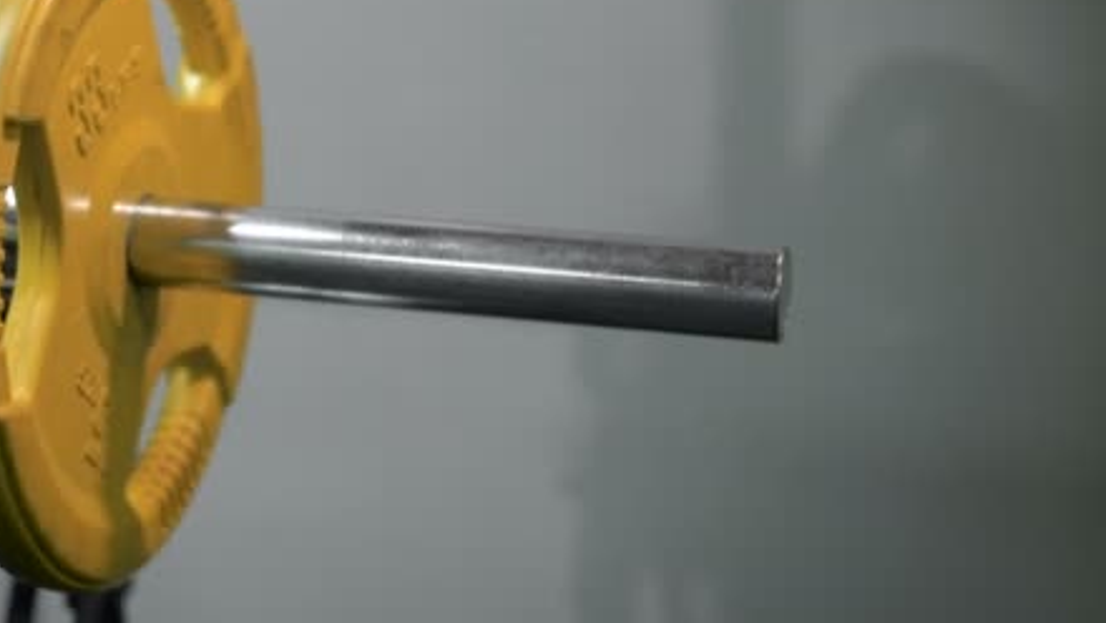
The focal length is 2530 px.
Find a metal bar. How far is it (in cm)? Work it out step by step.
Pixel: (461, 270)
Endpoints: (129, 244), (782, 295)
Apparent size = √((782 - 129)² + (295 - 244)²) = 655 px
Physical size ≈ 35.0 cm
Depth = focal length · physical size / apparent size = 2530 · 35.0 / 655 = 135.2 cm
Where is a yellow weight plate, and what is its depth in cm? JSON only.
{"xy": [71, 282], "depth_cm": 131.4}
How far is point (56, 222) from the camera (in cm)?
129.6
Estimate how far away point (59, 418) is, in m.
1.308
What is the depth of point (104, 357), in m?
1.356
